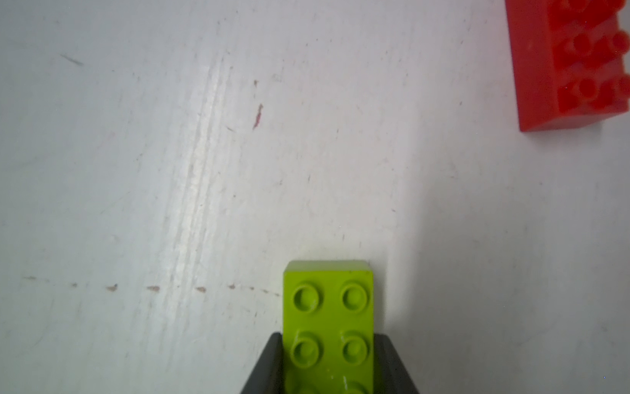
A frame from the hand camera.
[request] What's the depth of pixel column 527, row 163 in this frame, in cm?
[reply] 11.7 centimeters
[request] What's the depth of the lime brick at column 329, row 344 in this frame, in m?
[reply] 0.083 meters
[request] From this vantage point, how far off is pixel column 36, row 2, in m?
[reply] 0.113 meters
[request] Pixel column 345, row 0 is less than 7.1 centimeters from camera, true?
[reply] no
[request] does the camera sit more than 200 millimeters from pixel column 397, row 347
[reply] no
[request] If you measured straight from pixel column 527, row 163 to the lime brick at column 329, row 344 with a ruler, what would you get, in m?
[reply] 0.118 meters
